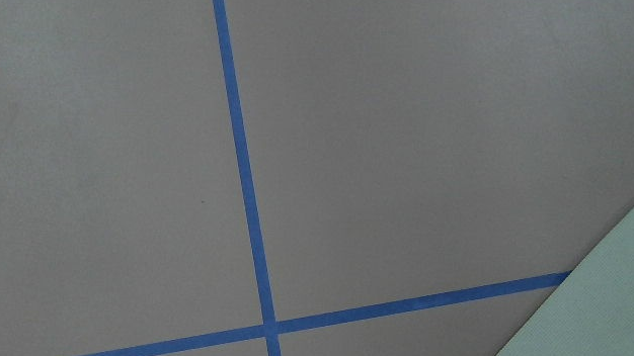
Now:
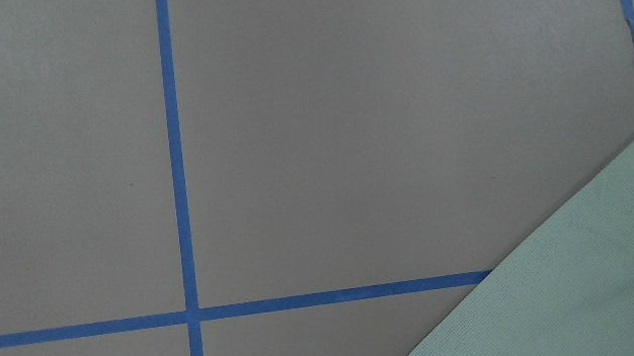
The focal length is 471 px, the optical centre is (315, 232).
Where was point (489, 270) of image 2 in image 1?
[568, 272]
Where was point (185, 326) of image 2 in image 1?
[264, 339]
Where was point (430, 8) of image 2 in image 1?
[490, 12]
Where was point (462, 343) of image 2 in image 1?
[545, 346]
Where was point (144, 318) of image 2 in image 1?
[222, 333]
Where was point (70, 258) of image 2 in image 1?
[146, 276]
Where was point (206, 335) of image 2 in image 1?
[284, 348]
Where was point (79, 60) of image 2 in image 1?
[145, 81]
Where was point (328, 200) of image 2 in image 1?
[400, 207]
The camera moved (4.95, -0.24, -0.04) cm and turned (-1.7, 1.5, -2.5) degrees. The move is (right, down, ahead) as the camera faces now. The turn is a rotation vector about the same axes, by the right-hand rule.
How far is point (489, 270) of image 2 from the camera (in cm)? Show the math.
Same point in image 1: (568, 272)
Lens distortion: small
Without the rotation = (568, 272) rotated by (1.7, -1.5, 2.5) degrees = (550, 268)
Parallax in x = 550 - 489 = 61 px
Pixels from centre = 550 - 315 = 235 px
Depth = (focal length * move right - pixels from centre * move ahead) / parallax = (471 * 4.95 - 235 * (-0.04)) / 61 = (2331.45 - (-9.4)) / 61 = 2340.85 / 61 = 38.4 cm
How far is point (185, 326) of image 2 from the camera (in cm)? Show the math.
Same point in image 1: (264, 339)
Lens distortion: small
Without the rotation = (264, 339) rotated by (1.7, -1.5, 2.5) degrees = (248, 322)
Parallax in x = 248 - 185 = 63 px
Pixels from centre = 248 - 315 = -67 px
Depth = (focal length * move right - pixels from centre * move ahead) / parallax = (471 * 4.95 - (-67) * (-0.04)) / 63 = (2331.45 - 2.68) / 63 = 2328.77 / 63 = 37.0 cm
